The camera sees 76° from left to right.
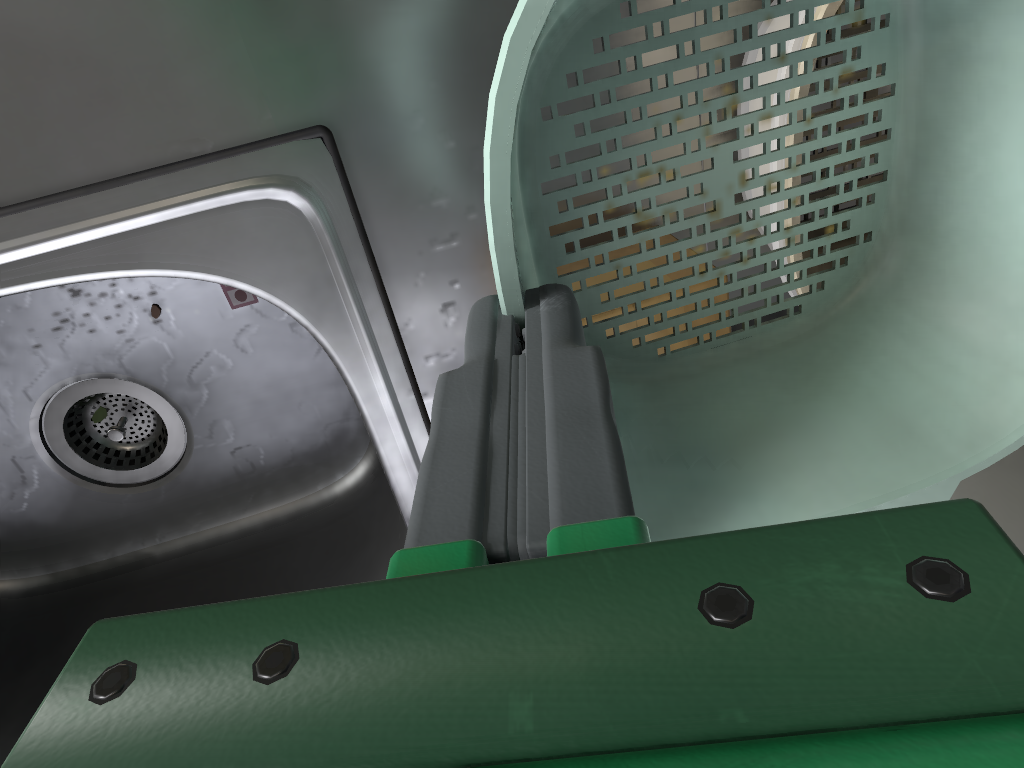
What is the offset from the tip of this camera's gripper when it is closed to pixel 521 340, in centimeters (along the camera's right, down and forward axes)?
(-0.3, 0.0, -1.3)

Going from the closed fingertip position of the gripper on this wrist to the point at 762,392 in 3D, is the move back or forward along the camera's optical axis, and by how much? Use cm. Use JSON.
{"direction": "forward", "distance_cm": 7.5}

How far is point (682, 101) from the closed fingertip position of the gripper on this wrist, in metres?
0.095

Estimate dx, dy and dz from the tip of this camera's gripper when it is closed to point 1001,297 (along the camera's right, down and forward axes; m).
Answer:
(0.147, -0.017, 0.050)

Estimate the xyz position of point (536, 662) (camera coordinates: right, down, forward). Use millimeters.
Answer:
(2, 25, 58)

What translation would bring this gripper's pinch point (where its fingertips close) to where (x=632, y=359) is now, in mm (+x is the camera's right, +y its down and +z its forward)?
(38, 1, 81)

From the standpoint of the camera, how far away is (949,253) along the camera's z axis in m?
0.215

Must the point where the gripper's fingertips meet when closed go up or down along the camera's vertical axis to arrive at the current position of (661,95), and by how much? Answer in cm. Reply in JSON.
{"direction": "up", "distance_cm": 7.4}

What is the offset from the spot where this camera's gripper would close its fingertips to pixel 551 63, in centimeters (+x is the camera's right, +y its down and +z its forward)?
(0.6, -7.8, 2.7)

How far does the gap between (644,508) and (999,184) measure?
0.143 m

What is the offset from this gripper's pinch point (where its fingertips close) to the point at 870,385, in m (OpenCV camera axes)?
(0.115, 0.010, 0.067)

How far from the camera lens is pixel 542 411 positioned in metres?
0.106

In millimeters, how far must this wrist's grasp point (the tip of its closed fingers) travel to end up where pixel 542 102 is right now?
76

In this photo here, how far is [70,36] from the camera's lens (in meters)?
0.259

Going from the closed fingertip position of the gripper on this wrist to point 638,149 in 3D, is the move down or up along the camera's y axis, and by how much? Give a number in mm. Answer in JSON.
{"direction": "up", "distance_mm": 61}

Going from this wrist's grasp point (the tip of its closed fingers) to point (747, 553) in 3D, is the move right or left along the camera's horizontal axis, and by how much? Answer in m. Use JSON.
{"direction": "right", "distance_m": 0.018}

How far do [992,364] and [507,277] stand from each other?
0.166 metres

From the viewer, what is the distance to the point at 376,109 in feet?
0.966

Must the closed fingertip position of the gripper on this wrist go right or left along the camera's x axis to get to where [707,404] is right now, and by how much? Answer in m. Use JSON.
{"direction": "right", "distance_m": 0.063}

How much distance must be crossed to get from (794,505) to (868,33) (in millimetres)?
142
